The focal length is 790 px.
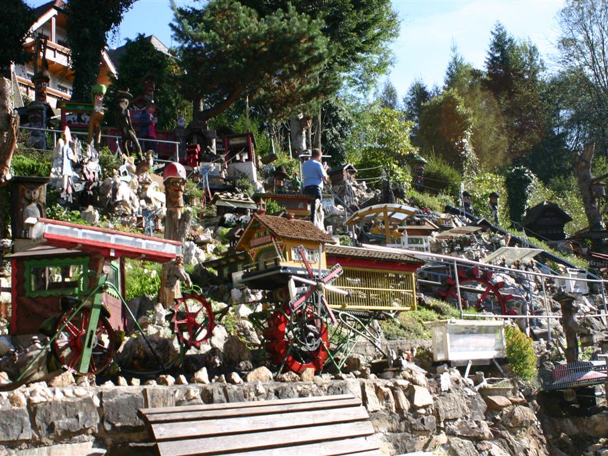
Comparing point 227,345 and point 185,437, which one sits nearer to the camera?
point 185,437

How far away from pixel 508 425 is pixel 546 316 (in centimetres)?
256

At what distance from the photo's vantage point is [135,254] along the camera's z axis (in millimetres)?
10654

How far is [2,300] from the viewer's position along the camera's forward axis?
1350 centimetres

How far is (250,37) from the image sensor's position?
25487 millimetres

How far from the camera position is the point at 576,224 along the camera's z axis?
132 ft

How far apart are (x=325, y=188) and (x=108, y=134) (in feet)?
24.1

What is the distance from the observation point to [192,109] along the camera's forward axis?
3275cm

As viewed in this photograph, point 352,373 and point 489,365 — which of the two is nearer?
point 352,373

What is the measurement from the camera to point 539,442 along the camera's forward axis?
1454 centimetres

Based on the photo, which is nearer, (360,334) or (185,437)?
(185,437)

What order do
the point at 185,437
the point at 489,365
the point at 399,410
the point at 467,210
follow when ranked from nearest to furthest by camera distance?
the point at 185,437 < the point at 399,410 < the point at 489,365 < the point at 467,210

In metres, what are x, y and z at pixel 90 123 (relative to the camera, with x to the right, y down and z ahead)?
(-5.91, -2.89, 21.95)

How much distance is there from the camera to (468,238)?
24.5 meters

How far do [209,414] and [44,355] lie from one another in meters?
2.20

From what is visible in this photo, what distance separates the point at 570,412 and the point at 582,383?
112 centimetres

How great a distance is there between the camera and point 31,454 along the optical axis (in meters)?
8.18

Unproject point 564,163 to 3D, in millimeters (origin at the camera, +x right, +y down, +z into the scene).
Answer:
(15361, -3771, 46844)

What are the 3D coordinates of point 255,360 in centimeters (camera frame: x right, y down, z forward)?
(-77, 210, 1260)

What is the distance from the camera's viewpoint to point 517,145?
48826mm

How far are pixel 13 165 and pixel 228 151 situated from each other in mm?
9023

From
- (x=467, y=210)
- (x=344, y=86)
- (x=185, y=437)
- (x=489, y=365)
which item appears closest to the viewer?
(x=185, y=437)

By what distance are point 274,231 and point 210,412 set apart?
13.7ft
